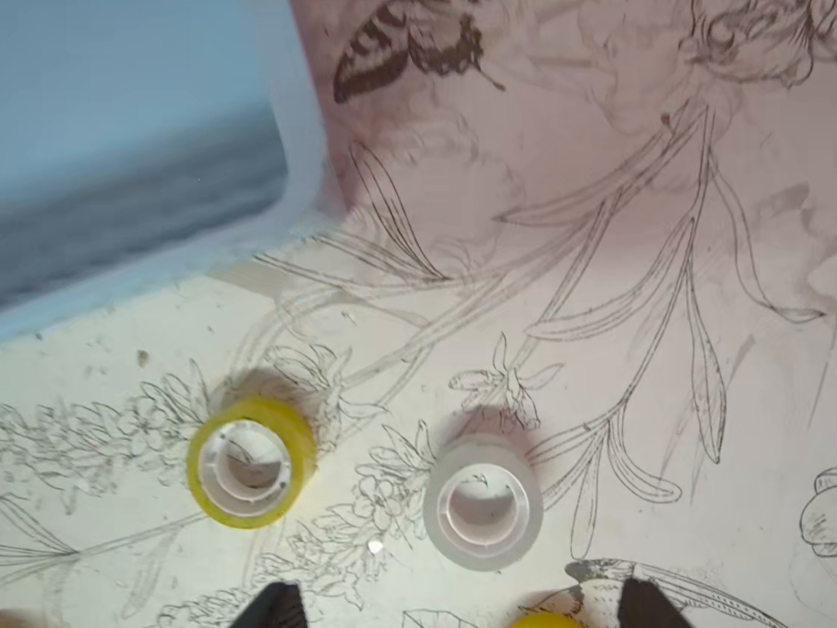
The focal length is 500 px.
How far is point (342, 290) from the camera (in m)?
0.21
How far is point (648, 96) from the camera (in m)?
0.20
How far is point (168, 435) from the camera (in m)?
0.21
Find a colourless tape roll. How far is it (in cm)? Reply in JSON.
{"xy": [485, 498], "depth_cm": 21.2}
